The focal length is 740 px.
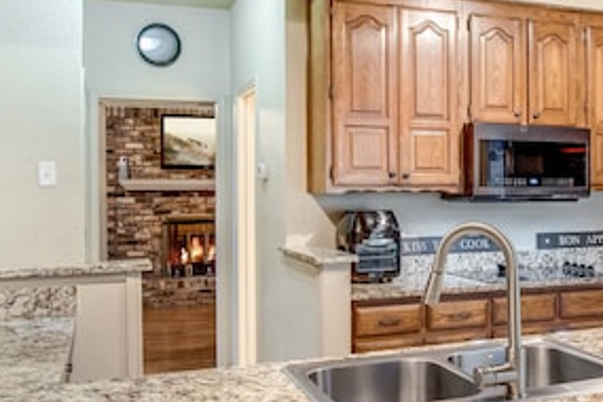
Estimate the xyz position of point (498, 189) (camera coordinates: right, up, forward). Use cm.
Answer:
(98, 6, 357)

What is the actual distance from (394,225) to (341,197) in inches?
13.9

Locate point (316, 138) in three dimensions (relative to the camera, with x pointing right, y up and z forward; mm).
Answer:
(84, 304, 3655)

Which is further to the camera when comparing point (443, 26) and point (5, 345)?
point (443, 26)

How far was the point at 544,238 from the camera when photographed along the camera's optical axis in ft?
13.6

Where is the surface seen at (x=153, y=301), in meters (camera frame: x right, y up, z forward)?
(-1.59, -1.12, 8.75)

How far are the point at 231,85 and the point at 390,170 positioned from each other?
2.33 meters

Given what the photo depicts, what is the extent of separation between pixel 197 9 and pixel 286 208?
2.45 meters

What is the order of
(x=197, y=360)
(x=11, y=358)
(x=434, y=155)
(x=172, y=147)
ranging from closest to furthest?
1. (x=11, y=358)
2. (x=434, y=155)
3. (x=197, y=360)
4. (x=172, y=147)

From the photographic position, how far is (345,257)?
10.7ft

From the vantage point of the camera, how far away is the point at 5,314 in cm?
283

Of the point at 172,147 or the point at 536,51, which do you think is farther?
the point at 172,147

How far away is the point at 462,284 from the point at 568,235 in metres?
1.11

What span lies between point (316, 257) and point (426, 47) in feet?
3.85

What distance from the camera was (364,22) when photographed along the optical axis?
3519 mm

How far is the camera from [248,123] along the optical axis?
17.1 ft

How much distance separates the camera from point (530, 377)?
183 cm

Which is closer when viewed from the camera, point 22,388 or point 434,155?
point 22,388

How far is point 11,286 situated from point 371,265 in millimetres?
1535

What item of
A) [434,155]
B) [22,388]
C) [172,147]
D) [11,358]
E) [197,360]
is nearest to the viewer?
[22,388]

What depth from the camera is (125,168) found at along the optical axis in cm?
875

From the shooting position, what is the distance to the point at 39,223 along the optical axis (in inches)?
145

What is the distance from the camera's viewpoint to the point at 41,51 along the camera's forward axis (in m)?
3.68
